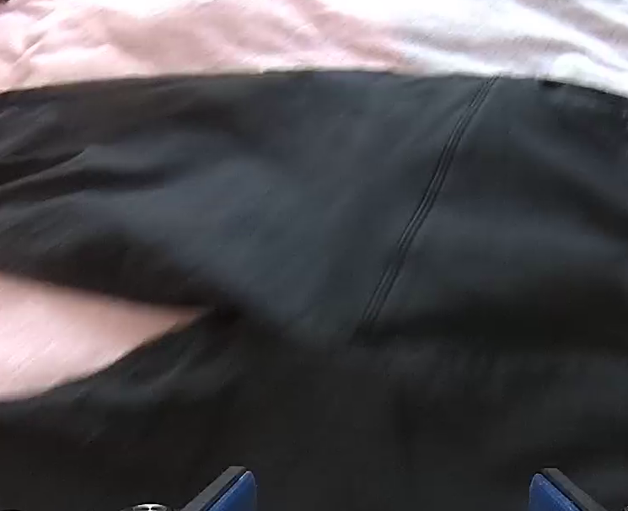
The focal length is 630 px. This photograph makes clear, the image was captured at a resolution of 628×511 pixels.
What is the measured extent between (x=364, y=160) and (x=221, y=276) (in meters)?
0.11

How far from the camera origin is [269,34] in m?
0.51

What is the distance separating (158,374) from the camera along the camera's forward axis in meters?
0.32

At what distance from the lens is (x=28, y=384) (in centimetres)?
35.2

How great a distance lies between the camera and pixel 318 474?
278mm

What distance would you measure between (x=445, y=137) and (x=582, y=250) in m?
0.11

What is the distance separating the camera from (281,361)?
0.30 metres

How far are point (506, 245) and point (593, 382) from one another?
0.09 m

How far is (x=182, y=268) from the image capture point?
1.165 feet

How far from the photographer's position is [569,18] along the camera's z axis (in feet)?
1.55

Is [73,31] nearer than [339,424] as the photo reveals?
No

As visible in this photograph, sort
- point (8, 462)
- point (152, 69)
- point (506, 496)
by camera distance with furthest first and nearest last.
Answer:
point (152, 69) → point (8, 462) → point (506, 496)

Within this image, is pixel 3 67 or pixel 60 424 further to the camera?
pixel 3 67

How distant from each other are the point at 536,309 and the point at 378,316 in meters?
0.08

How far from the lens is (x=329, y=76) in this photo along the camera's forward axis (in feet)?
1.47

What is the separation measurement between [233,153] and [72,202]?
0.12m

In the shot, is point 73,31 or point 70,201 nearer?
point 70,201

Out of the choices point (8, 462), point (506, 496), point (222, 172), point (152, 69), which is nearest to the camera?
point (506, 496)

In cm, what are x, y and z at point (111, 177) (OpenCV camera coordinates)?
(-14.7, -5.9, 43.9)

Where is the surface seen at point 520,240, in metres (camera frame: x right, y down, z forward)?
(0.110, -0.009, 0.324)

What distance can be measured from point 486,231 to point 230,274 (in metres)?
0.14

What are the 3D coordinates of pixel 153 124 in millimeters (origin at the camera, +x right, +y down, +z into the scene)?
(-126, -103, 474)

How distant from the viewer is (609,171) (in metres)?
0.34
